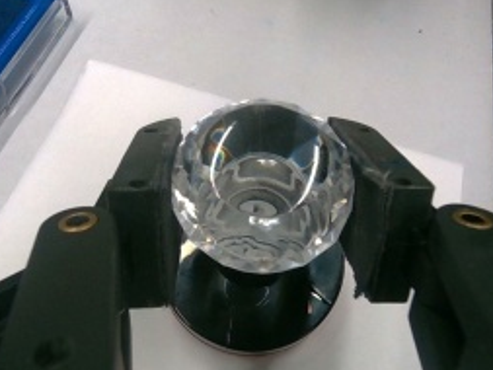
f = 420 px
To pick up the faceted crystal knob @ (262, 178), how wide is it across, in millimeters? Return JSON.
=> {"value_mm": 39}
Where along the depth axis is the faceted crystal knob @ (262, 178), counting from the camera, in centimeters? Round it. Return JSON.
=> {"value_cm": 10}
